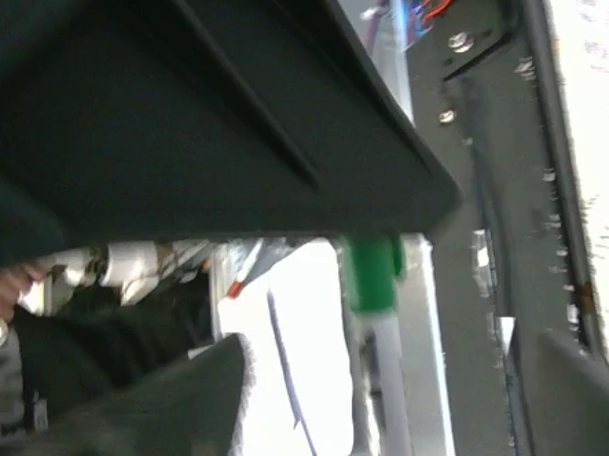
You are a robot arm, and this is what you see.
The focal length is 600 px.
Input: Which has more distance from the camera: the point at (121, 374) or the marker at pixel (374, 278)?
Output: the point at (121, 374)
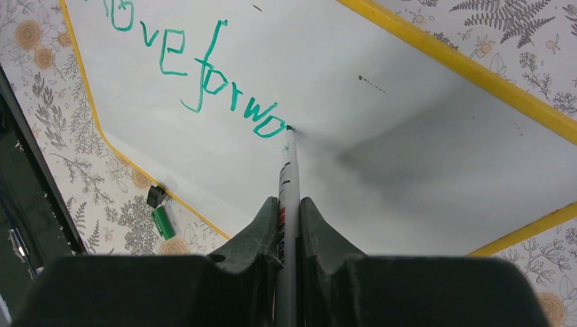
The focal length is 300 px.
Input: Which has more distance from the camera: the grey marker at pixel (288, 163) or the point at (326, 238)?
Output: the grey marker at pixel (288, 163)
